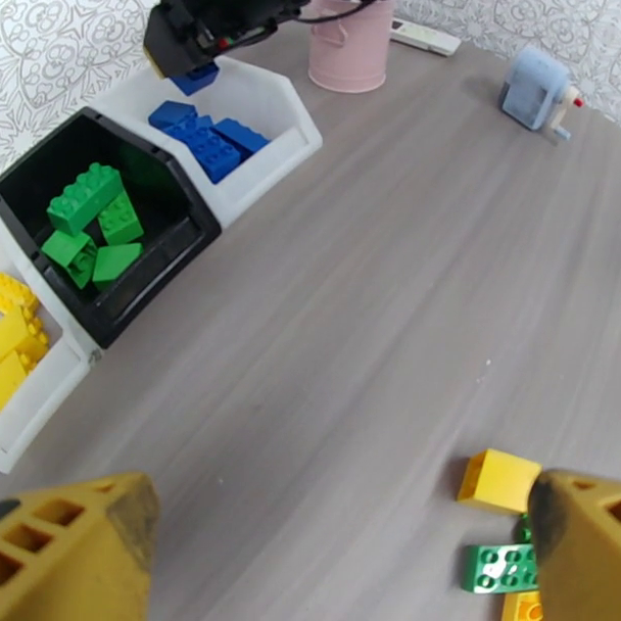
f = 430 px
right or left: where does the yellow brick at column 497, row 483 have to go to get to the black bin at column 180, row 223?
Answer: left
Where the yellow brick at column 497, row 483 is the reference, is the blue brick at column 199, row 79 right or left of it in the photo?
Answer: left
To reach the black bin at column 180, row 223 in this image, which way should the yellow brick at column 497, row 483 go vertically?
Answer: up
